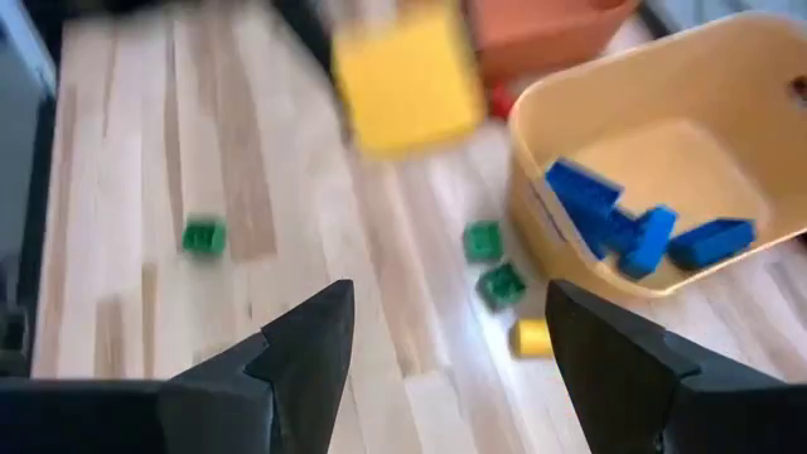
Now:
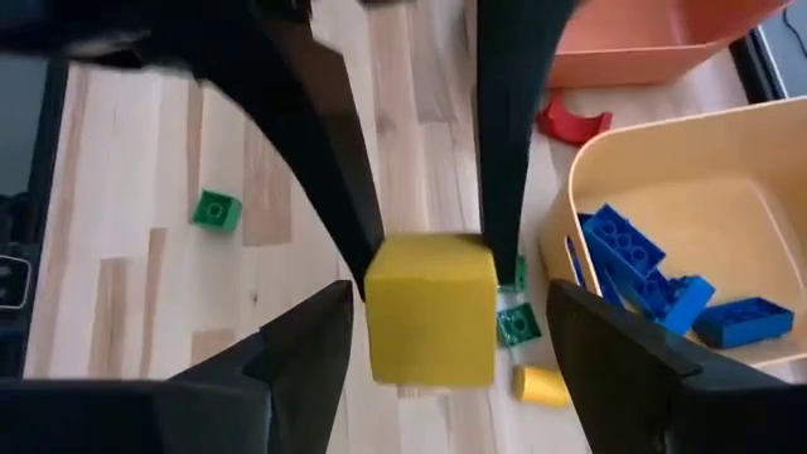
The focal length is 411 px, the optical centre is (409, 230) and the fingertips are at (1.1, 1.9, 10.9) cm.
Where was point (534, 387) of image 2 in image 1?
[529, 338]
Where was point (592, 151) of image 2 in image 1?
[531, 98]
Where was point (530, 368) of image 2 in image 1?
[523, 323]
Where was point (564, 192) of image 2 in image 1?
[516, 147]
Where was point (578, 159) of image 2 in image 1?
[518, 106]
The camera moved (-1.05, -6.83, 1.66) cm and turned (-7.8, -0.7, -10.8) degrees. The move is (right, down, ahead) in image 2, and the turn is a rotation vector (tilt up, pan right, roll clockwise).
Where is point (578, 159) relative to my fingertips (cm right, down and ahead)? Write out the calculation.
Same point in image 1: (518, 106)
Lens distortion: small
Corrected for the turn = (518, 106) rotated by (7.8, 0.7, 10.8) degrees = (557, 67)
Parallax in y = 67 − 159 = -92 px
Pixels from centre = 67 − 230 = -163 px
Depth = (focal length × move down − pixels from centre × move ahead) ÷ parallax = (411 × (-6.83) − (-163) × 1.66) ÷ (-92) = (-2807.13 − (-270.58)) ÷ (-92) = -2536.55 ÷ (-92) = 27.6 cm
Right of the camera = (x − centre x) × depth ÷ focal length = (578 − 409) × 27.6 ÷ 411 = 11.3 cm
Down from the camera = (y − centre y) × depth ÷ focal length = (159 − 230) × 27.6 ÷ 411 = -4.8 cm
From the fingertips = (right, down, depth) − fingertips = (11.3, -4.8, 27.6) − (1.1, 1.9, 10.9) = (10.2, -6.7, 16.7) cm
Is that point where the fingertips would close? no
